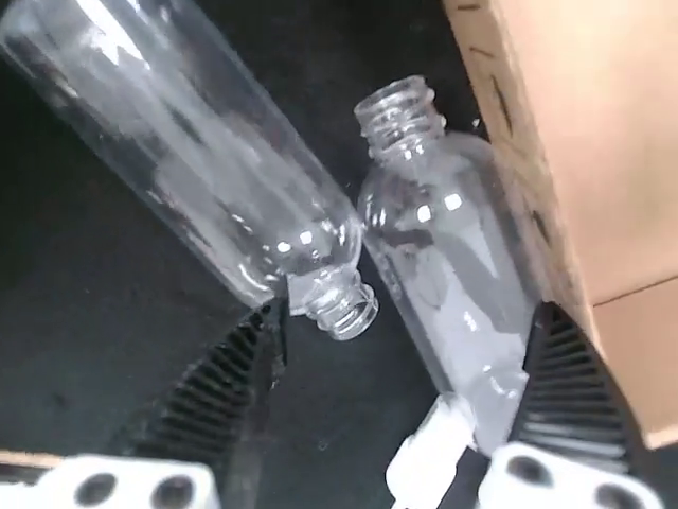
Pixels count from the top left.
Depth to the cardboard box at (593, 139), please.
139 millimeters
Estimate depth: point (481, 257).
120 millimeters
Quick one: depth of point (56, 25)?
105 millimeters
Could you tell me how far apart point (56, 25) and the cardboard box at (593, 139) really are?
141 millimeters
From the camera's point of view, which is nearer: point (664, 413) or point (585, 445)?
point (585, 445)
